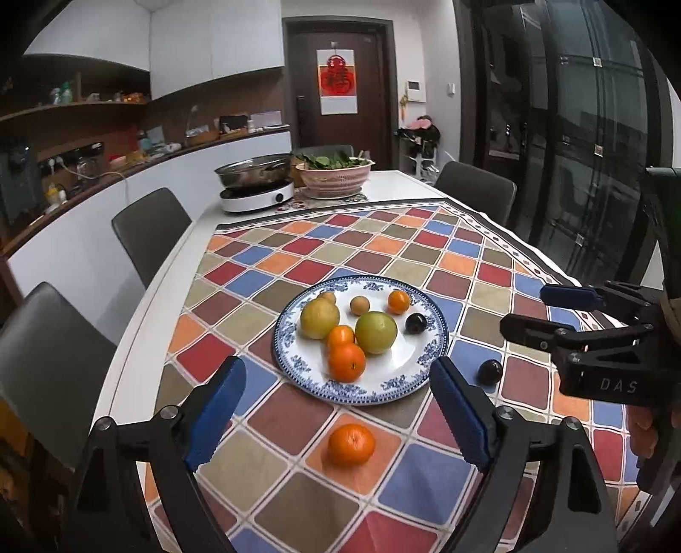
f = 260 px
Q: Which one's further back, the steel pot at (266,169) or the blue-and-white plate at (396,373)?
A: the steel pot
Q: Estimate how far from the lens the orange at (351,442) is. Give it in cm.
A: 18.7 centimeters
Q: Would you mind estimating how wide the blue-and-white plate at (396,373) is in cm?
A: 21.3 centimeters
